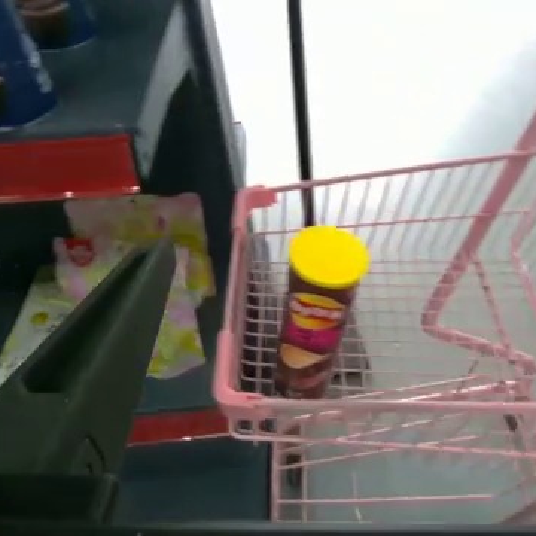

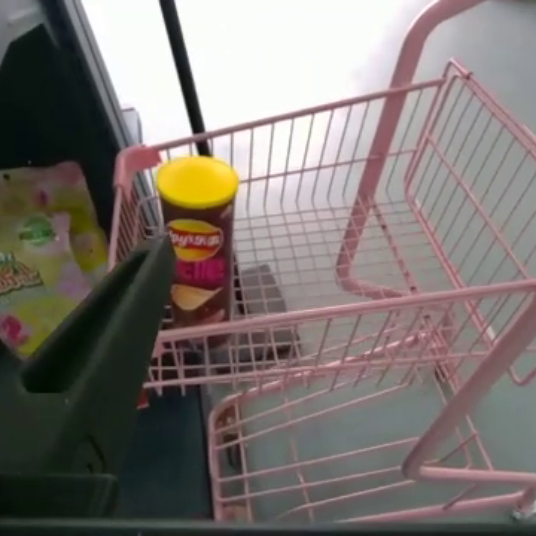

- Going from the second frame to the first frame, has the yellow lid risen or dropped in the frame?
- Dropped
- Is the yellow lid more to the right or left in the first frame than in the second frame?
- Right
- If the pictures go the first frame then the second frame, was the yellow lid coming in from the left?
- No
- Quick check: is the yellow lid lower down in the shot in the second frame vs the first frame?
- No
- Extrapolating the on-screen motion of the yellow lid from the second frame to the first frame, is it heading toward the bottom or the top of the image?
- The bottom
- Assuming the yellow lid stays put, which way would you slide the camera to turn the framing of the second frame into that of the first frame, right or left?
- Left
